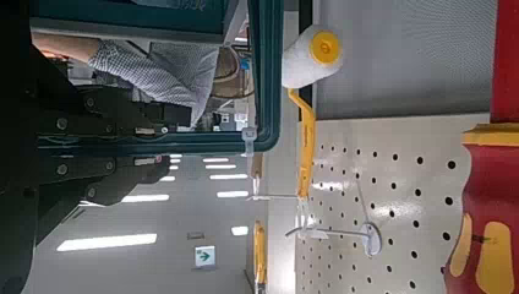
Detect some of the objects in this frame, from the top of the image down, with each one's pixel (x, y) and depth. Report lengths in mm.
white paint roller: [317, 53], 215 mm
yellow handle: [309, 118], 259 mm
metal pegboard hook: [369, 234], 296 mm
yellow handle: [260, 239], 425 mm
green exit sign: [205, 257], 3142 mm

